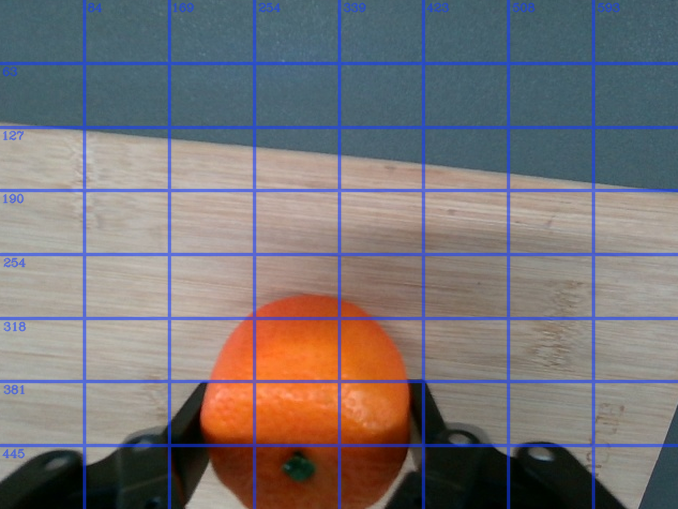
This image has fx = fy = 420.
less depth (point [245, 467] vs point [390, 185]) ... Point [245, 467].
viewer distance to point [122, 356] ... 17.1 cm.
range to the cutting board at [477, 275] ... 15.5 cm.
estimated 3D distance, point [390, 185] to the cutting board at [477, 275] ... 4.7 cm.
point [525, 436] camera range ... 17.2 cm.
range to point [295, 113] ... 15.4 cm.
